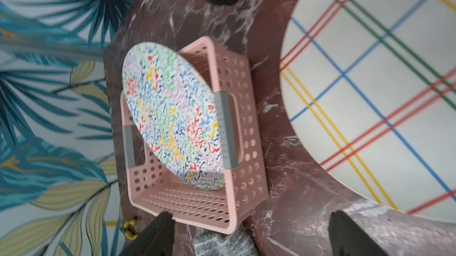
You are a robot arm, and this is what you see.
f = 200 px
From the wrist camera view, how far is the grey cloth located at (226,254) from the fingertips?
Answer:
I'd put it at 262 millimeters.
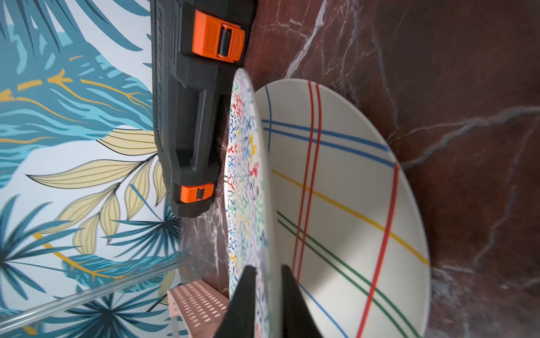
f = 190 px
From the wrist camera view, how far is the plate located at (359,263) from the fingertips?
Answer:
I'd put it at 75 millimeters.
